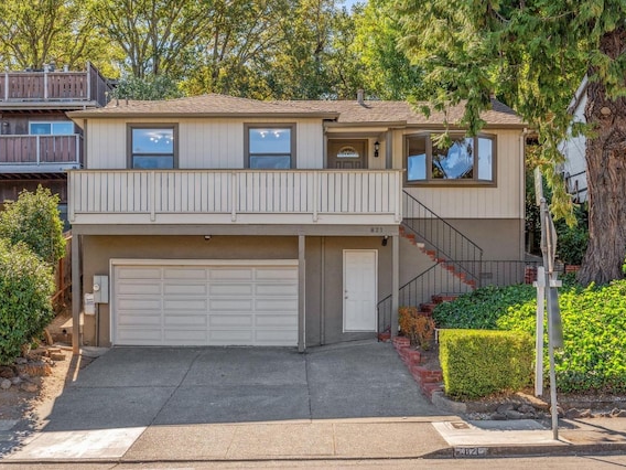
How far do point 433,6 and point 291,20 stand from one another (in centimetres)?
1651

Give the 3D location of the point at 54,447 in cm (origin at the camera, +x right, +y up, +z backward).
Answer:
(-337, -276, -678)

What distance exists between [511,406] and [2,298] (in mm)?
8323

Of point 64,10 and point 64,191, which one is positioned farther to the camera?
point 64,10

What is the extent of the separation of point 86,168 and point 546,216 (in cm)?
1003

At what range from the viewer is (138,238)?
12555 mm

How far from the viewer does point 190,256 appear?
41.1 feet

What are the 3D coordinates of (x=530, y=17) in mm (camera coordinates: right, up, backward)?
(3933, 3933, -9294)

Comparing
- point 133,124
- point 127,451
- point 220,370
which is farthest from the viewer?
point 133,124

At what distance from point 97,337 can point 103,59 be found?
72.3 ft

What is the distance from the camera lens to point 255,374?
10.1 m

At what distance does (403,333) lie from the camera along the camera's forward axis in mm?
11623

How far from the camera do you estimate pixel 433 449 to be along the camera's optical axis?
6.46 meters

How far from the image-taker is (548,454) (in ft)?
20.9

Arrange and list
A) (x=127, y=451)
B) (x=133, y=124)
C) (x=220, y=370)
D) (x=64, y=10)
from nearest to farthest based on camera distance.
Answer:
(x=127, y=451) → (x=220, y=370) → (x=133, y=124) → (x=64, y=10)

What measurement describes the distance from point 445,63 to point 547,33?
1.99 m

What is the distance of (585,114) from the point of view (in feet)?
37.8

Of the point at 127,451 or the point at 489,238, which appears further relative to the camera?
the point at 489,238

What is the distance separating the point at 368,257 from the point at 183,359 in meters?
4.94

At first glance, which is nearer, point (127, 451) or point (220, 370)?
point (127, 451)

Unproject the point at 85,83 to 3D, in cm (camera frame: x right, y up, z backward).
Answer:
(-813, 541, -1857)

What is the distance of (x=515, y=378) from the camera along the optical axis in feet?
25.7

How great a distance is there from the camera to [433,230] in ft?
44.4
